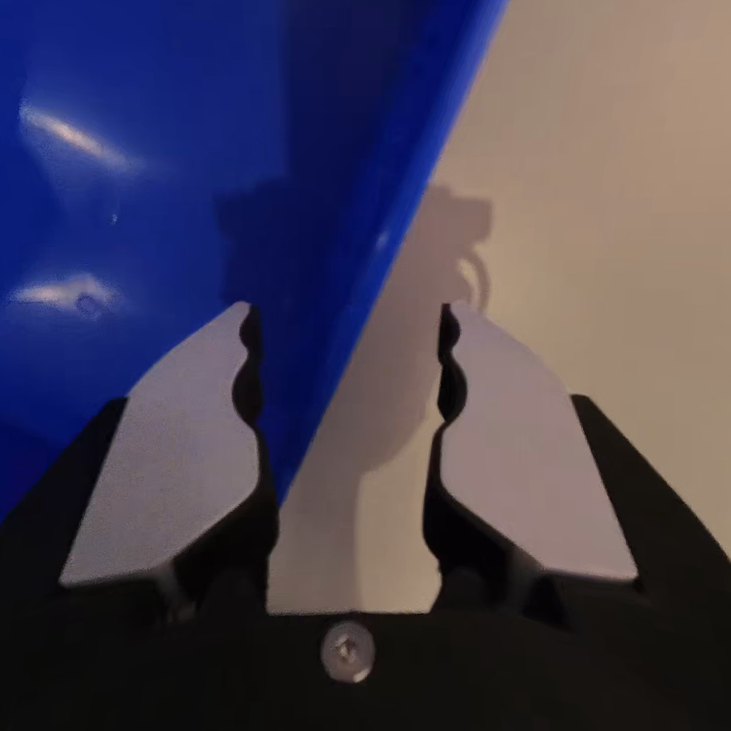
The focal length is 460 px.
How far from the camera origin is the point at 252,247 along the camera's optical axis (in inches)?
7.42

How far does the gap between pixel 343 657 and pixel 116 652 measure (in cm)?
2.5

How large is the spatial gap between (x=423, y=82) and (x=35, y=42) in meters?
0.159

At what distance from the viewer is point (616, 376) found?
8.05 inches

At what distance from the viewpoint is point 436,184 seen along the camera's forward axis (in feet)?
0.570

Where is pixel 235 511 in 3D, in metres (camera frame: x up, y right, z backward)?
(-0.022, -0.020, -0.071)

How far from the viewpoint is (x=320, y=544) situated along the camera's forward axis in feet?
0.856

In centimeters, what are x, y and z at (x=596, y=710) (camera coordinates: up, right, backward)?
(-3.4, 2.3, -4.9)

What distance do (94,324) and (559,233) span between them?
0.208 metres

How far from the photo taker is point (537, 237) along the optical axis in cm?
18.0

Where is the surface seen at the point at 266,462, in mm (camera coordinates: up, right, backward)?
(-16, -17, -80)

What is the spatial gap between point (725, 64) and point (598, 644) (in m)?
0.190

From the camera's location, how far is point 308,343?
0.555ft

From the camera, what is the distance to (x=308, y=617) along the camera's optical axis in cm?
5.5

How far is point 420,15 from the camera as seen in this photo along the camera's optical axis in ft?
0.488

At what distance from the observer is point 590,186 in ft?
0.561

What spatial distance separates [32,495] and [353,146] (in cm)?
15.0
